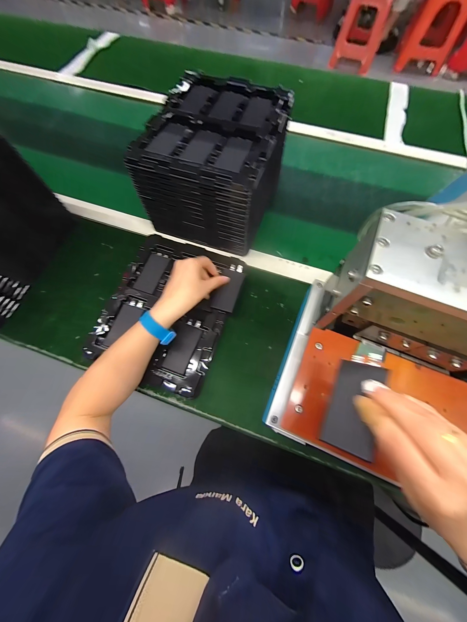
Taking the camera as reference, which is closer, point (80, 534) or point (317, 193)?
point (80, 534)

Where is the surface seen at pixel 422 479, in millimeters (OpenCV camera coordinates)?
(132, 118, 159)

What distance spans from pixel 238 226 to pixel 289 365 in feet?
0.848

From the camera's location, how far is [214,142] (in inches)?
14.68

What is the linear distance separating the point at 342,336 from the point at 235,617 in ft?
0.905

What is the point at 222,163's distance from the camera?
1.153 feet

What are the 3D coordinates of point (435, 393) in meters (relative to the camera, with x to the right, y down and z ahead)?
(0.250, 0.103, 0.281)

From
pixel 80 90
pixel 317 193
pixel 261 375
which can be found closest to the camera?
pixel 261 375

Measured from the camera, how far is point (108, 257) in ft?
1.595

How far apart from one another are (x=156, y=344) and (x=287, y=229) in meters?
0.360

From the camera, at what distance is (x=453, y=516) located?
151 mm

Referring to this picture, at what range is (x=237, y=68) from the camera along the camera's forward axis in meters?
0.707

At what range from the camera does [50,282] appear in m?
0.480

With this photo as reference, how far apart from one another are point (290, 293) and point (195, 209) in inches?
9.25

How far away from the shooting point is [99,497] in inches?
9.05

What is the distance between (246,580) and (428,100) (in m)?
1.134

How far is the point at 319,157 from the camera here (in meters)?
0.591

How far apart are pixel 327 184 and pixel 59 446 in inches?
28.03

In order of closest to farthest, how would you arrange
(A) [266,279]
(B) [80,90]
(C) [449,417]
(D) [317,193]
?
1. (C) [449,417]
2. (A) [266,279]
3. (D) [317,193]
4. (B) [80,90]

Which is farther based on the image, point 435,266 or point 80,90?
point 80,90

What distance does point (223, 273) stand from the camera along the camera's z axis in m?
0.443

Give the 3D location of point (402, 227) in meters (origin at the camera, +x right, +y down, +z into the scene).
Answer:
(0.153, -0.075, 0.206)

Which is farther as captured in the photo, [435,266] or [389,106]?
[389,106]
